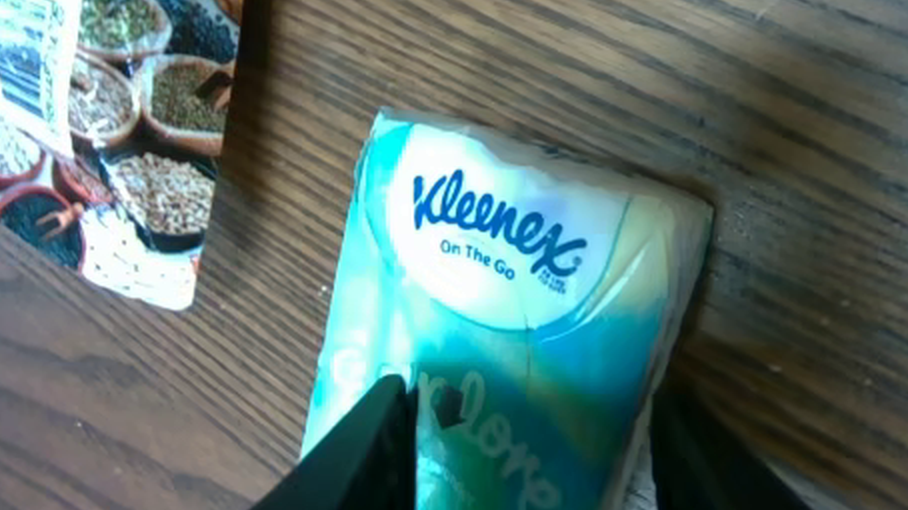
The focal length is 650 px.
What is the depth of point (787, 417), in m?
0.104
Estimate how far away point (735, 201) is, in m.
0.106
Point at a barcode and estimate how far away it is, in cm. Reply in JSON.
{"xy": [27, 11], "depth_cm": 11.2}
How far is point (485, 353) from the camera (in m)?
0.089
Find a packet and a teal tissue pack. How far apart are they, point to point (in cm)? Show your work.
Packet: at (75, 79), depth ≈ 11.3 cm
Teal tissue pack: at (525, 255), depth ≈ 8.9 cm
Difference in the image plane ≈ 8.5 cm
Depth difference = 11.3 - 8.9 = 2.4 cm
Distance = √(difference in the image plane² + depth difference²) = √(8.5² + 2.4²) = 8.8 cm
